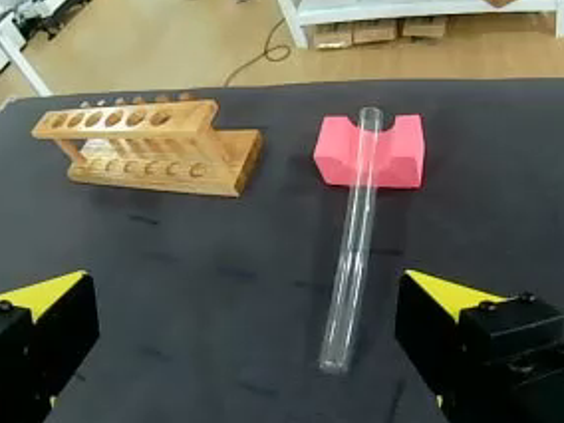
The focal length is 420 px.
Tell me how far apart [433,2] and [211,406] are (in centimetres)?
154.8

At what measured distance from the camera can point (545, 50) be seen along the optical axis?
1.27 metres

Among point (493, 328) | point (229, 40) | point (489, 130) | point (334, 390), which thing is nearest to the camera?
point (493, 328)

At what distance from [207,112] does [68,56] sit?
9.888 feet

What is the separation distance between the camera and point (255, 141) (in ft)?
1.27

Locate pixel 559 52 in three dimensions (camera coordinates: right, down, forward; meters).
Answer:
(1.049, -0.531, 1.235)

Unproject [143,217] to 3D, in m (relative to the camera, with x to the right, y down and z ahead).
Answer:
(-0.133, 0.009, 0.395)

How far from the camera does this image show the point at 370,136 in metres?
0.32

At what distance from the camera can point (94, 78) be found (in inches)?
91.23

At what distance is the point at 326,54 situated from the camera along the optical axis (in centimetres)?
168.0

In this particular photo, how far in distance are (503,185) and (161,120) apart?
0.28 metres

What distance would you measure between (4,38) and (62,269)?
66.63 inches

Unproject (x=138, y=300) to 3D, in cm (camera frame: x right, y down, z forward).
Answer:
(-12.1, 8.1, 34.3)

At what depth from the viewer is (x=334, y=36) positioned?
5.472 ft

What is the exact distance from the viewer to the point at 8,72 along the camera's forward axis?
313.0 cm

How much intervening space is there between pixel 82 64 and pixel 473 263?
2.88 m

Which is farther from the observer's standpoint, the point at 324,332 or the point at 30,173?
the point at 30,173

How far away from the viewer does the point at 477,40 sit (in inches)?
55.62

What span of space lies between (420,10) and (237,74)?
2.813 feet

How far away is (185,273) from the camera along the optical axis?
0.34 metres

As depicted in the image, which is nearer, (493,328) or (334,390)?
(493,328)

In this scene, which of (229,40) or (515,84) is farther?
(229,40)

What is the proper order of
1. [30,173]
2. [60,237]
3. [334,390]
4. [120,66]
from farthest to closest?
[120,66] > [30,173] > [60,237] > [334,390]
